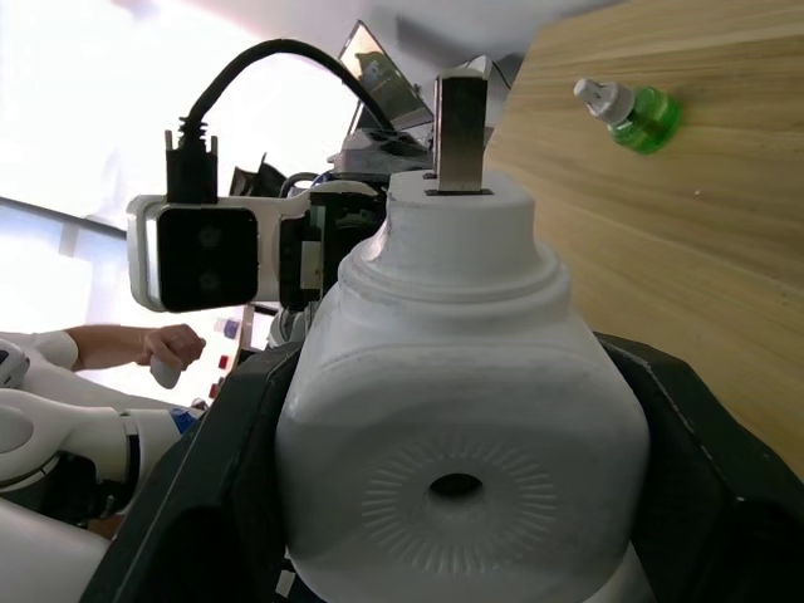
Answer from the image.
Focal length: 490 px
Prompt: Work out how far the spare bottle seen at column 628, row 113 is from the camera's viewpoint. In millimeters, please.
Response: 370

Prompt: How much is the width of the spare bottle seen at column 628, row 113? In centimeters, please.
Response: 3.7

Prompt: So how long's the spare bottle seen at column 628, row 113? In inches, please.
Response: 3.2

